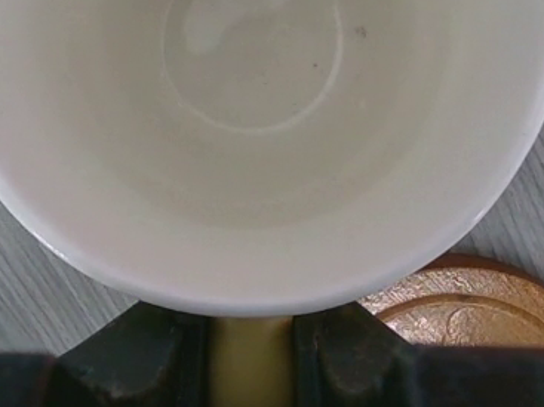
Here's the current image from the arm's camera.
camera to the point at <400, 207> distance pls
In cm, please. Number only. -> 10
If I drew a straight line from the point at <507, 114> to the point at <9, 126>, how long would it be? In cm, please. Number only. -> 7
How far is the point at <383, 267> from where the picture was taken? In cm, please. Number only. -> 9
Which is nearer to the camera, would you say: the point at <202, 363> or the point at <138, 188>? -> point at <202, 363>
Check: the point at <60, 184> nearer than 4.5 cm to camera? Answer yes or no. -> No.
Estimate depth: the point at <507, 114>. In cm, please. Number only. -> 9
